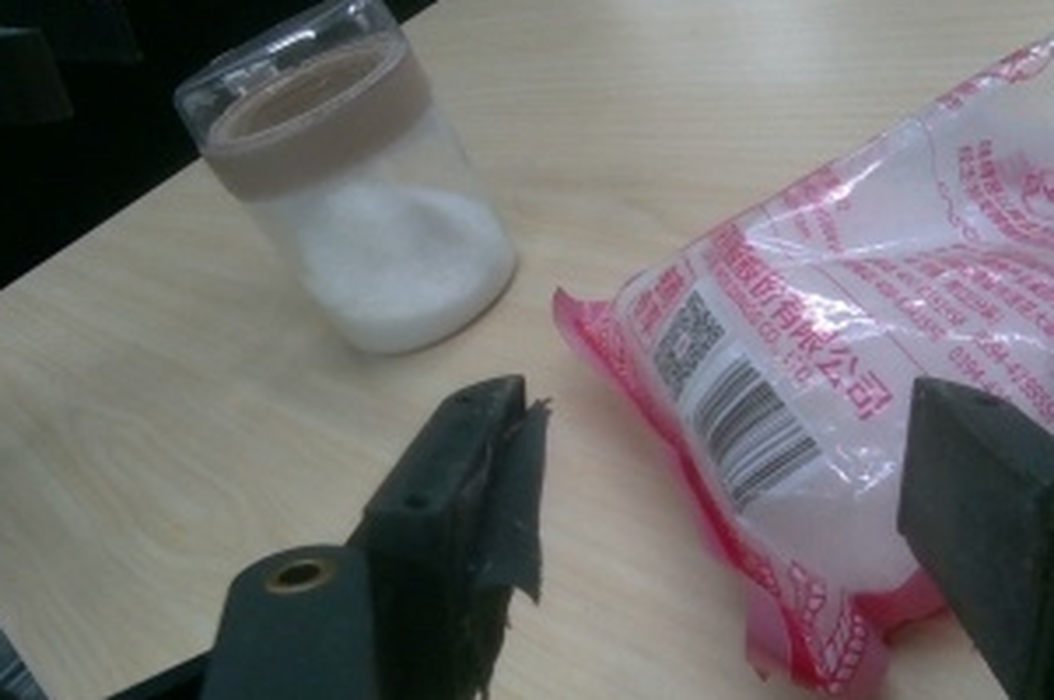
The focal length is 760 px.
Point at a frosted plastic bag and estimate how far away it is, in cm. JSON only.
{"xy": [1017, 253], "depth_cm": 16.1}
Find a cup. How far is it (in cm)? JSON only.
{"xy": [323, 141], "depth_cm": 23.6}
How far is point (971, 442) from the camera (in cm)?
8.4
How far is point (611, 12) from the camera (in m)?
0.51
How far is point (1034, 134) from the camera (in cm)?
18.8
